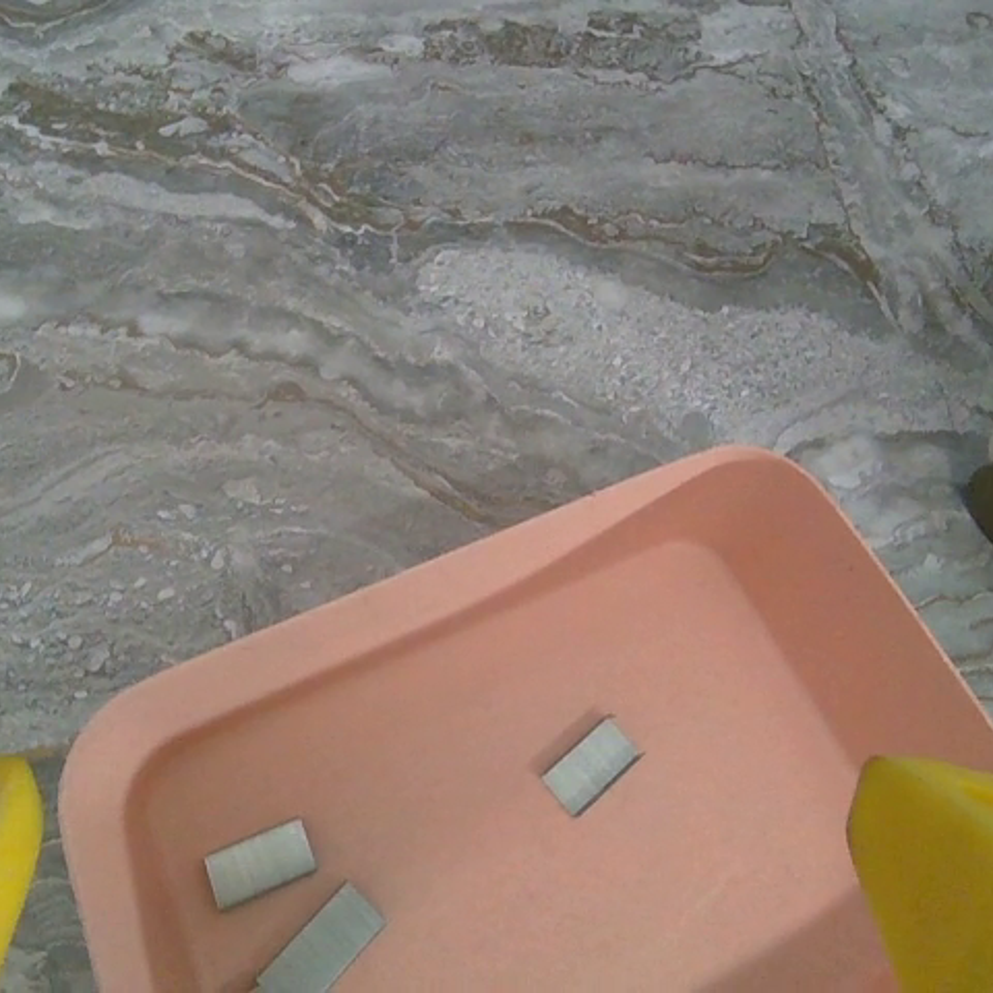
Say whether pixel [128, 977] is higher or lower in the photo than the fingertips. In the photo, pixel [128, 977] appears lower than the fingertips.
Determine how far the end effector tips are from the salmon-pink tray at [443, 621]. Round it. I'd put it at 11cm.
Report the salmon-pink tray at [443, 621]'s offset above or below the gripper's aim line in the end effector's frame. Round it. It's 5cm down.
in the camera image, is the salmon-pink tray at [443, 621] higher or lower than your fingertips In the camera image, the salmon-pink tray at [443, 621] appears higher than the fingertips.
